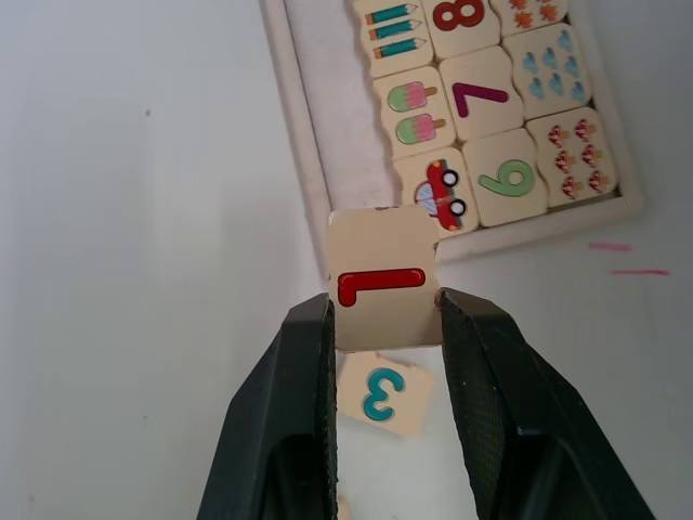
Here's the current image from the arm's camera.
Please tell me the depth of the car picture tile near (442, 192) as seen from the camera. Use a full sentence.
Looking through the camera, the car picture tile near (442, 192) is about 17.1cm away.
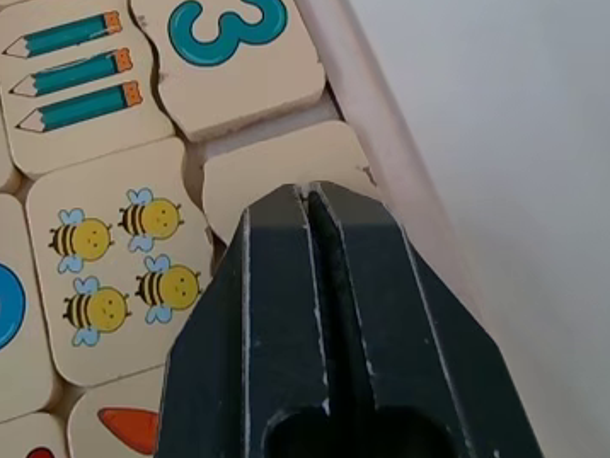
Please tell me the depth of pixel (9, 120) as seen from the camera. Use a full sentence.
Looking through the camera, pixel (9, 120) is about 10.8cm away.
